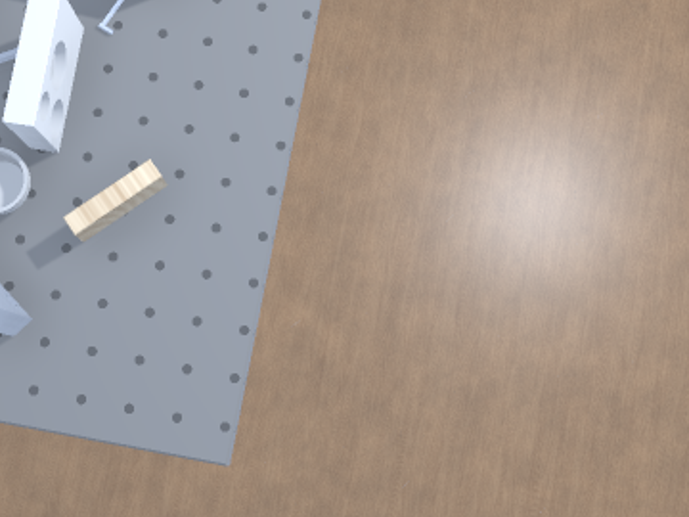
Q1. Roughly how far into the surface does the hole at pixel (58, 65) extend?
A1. about 0.9 centimeters

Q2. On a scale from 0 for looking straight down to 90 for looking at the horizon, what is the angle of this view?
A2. about 9°

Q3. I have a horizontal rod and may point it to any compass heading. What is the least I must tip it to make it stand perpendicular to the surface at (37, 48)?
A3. about 89°

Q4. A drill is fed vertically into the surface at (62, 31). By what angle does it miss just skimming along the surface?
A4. about 1°

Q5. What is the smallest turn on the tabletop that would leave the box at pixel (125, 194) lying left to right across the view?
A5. about 35°

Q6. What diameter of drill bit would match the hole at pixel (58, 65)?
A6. about 3.9 centimeters

